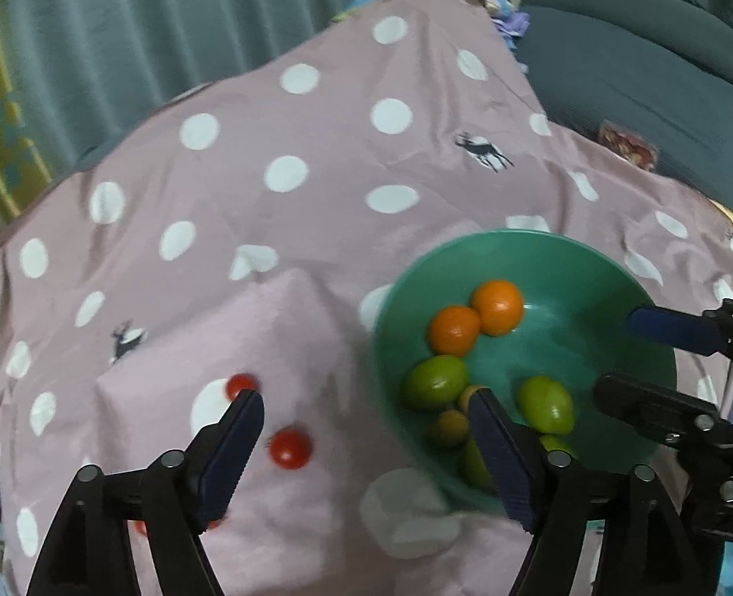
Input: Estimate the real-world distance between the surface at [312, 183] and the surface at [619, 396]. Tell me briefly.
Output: My estimate is 471 millimetres.
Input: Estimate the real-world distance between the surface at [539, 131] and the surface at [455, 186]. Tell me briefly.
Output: My estimate is 270 millimetres.
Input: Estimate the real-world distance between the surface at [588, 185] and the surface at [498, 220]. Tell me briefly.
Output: My estimate is 234 millimetres.
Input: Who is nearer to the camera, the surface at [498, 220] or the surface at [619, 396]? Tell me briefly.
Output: I'd say the surface at [619, 396].
